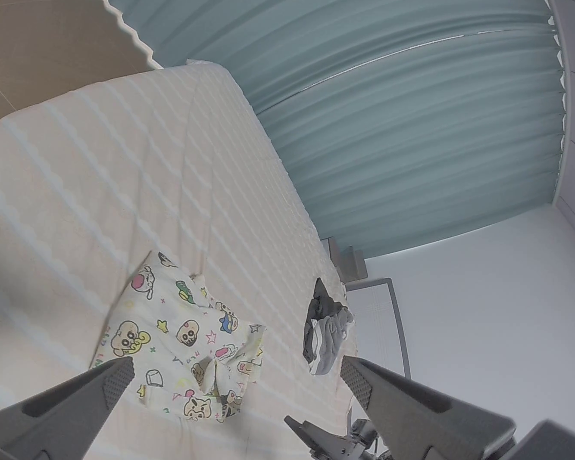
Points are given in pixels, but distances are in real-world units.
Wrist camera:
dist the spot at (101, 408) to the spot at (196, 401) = 12.1 in
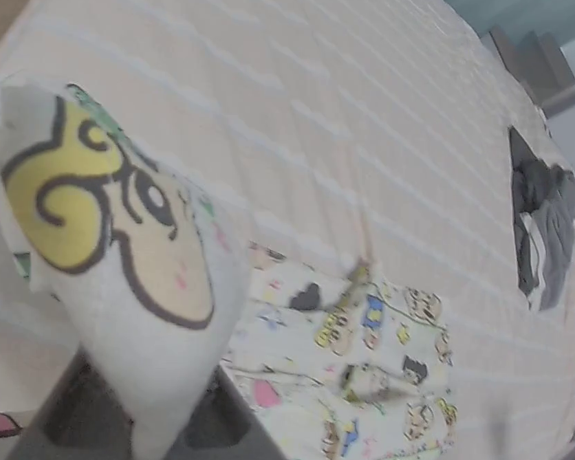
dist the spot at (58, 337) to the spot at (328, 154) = 13.3 in
